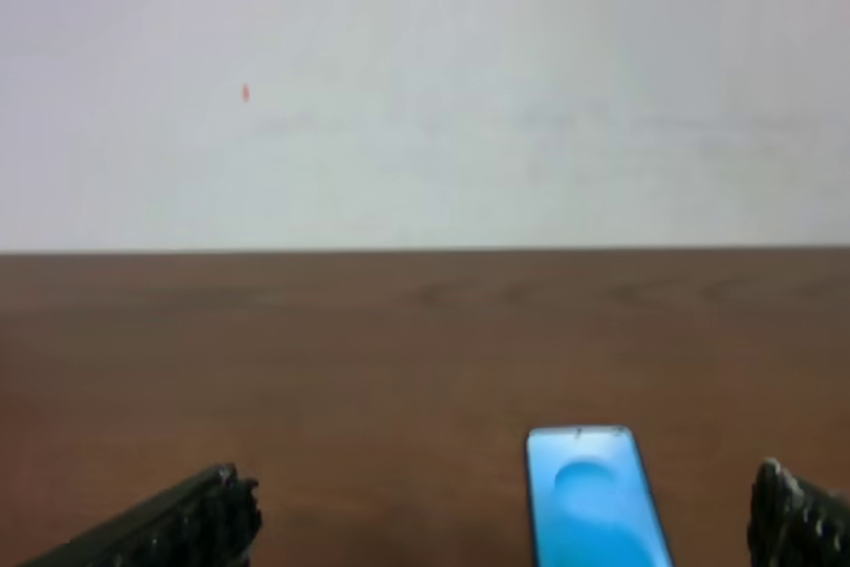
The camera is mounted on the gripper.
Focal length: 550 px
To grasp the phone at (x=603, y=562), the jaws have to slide right.
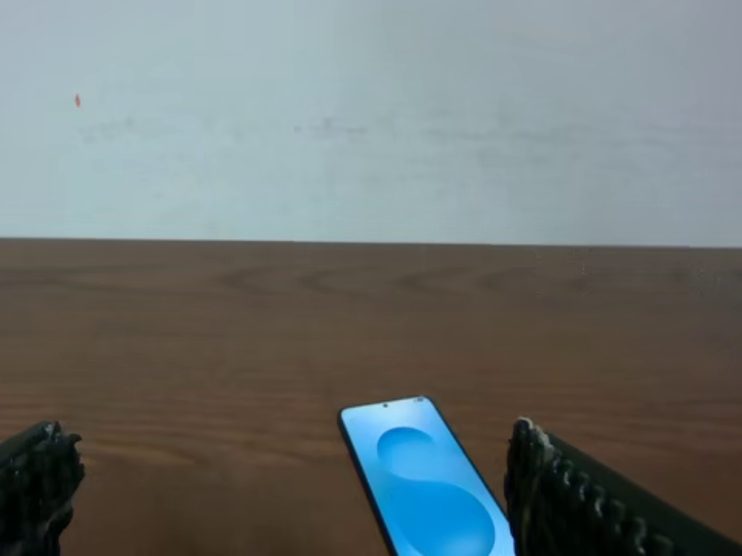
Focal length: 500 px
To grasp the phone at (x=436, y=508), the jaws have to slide right.
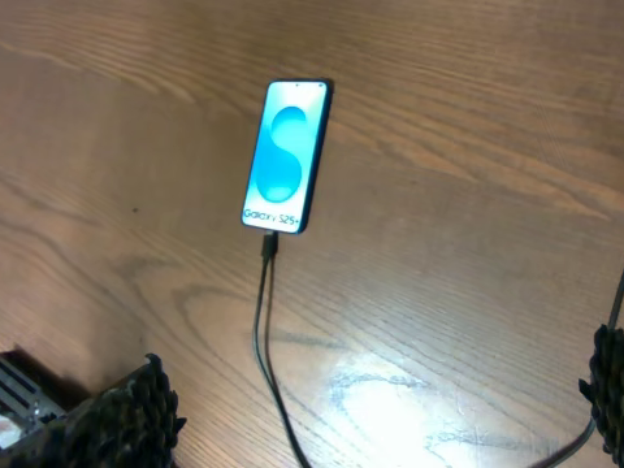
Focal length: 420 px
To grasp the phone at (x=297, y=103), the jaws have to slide left.
